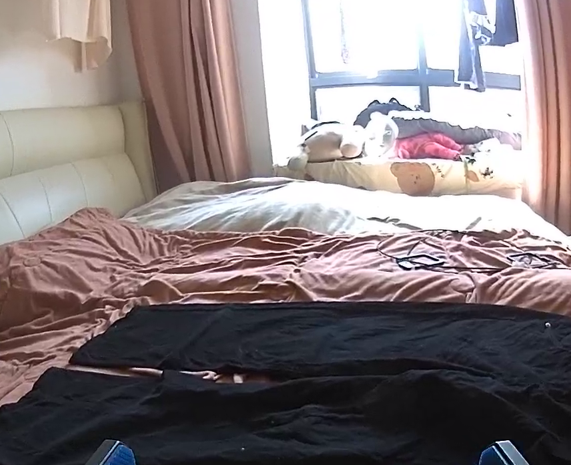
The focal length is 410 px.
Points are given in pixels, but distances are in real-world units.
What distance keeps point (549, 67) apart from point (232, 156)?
5.000 feet

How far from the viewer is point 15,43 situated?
1300 millimetres

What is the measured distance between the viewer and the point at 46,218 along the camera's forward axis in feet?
4.354

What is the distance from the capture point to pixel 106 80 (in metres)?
1.899

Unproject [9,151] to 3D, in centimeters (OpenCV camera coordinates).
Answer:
(-92.7, -32.7, 123.9)

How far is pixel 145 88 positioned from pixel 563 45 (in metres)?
1.989

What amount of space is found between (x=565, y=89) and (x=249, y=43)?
144.7 centimetres

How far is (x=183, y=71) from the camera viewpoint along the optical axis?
193.8 cm

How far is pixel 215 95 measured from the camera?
1.881 meters

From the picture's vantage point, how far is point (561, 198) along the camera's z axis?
1.647 metres

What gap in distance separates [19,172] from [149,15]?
1101mm

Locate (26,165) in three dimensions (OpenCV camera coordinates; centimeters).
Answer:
(-90.4, -28.6, 132.3)

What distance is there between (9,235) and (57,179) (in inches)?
15.47

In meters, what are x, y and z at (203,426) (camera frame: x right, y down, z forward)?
(-0.089, 0.201, 0.417)

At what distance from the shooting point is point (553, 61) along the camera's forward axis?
5.273 feet

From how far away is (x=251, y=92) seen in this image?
1.929m

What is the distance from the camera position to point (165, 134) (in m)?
2.008

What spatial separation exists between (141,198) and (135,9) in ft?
3.262
